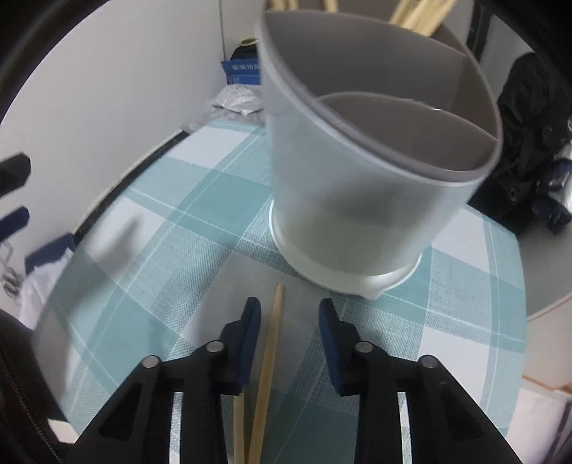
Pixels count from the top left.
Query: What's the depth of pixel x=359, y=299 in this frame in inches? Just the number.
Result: 5.4
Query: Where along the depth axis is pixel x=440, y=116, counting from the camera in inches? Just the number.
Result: 2.4
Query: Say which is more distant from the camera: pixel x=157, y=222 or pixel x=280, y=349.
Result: pixel x=157, y=222
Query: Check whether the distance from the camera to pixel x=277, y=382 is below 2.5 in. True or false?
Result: false
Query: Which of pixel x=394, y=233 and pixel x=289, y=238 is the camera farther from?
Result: pixel x=289, y=238
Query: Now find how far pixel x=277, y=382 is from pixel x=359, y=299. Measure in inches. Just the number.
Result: 2.9
